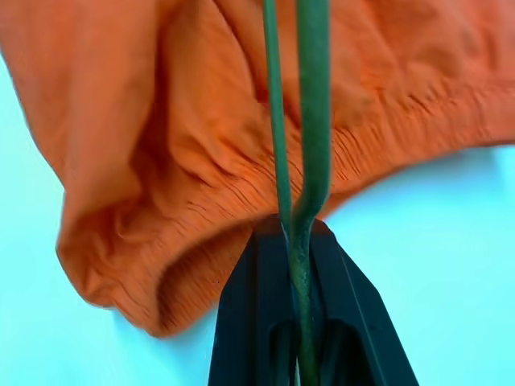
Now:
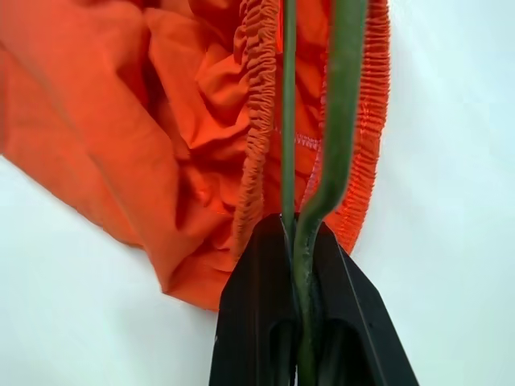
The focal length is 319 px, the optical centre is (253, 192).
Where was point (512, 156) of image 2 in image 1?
out of view
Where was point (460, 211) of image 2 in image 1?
out of view
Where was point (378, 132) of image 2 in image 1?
moved
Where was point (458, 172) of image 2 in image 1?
out of view
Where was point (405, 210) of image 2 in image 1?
out of view
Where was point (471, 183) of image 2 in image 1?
out of view
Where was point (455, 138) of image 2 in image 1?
out of view
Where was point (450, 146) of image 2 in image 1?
out of view
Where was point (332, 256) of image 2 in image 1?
on the gripper
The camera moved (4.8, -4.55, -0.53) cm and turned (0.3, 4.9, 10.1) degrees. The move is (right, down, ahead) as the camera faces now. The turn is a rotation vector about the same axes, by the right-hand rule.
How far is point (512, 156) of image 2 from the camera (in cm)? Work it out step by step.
Same point in image 1: out of view, so can't triangulate
Estimated depth ≈ 24.3 cm
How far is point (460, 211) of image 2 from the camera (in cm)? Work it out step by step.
Same point in image 1: out of view, so can't triangulate
Estimated depth ≈ 21.4 cm
